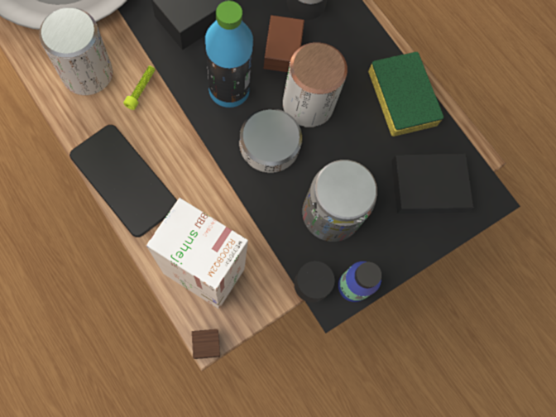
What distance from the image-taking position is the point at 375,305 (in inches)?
60.97

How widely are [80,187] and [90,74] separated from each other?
84.6 centimetres

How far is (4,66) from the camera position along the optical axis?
65.32 inches

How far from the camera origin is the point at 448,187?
0.812 m

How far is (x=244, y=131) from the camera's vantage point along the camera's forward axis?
80.0cm

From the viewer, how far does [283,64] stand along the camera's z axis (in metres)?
0.848

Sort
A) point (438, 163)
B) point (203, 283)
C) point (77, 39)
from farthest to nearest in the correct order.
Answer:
point (438, 163)
point (77, 39)
point (203, 283)

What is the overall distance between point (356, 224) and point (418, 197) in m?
0.130

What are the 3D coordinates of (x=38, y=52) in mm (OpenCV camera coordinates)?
(-351, -228, 850)

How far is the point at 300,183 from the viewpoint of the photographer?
823mm

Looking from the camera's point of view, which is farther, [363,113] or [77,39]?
[363,113]

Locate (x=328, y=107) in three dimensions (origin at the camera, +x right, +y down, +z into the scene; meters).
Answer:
(0.067, -0.136, 0.793)

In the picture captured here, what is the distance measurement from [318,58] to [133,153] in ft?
0.928

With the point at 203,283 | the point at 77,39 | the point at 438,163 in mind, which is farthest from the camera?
the point at 438,163

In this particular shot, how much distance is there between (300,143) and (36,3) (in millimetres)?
450

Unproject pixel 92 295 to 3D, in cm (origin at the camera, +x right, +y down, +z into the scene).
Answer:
(-47.7, 22.4, 149.7)

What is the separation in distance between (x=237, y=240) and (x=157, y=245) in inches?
3.31

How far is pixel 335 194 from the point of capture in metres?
0.705

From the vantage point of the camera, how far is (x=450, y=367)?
151.9cm

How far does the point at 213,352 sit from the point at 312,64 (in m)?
0.381

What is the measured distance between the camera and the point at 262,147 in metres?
0.796

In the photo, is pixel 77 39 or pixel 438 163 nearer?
pixel 77 39
